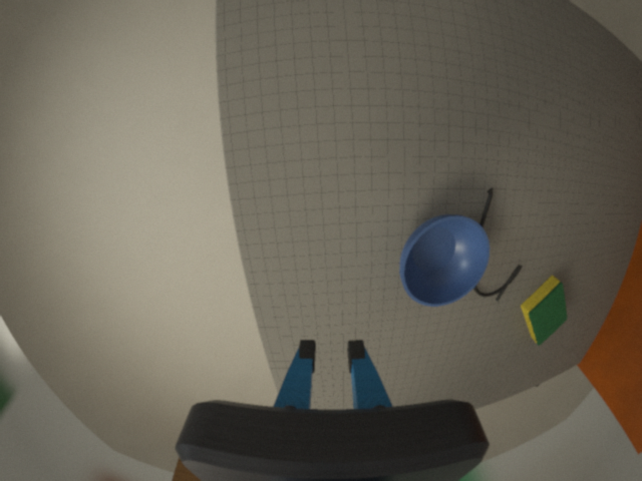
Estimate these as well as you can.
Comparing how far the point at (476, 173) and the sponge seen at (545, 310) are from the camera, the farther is the sponge seen at (545, 310).
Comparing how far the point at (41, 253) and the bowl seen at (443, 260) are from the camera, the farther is the point at (41, 253).
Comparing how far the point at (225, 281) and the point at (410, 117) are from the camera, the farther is the point at (225, 281).
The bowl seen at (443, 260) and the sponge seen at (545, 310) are twenty centimetres apart.
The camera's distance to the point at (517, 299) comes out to twenty-eight centimetres.
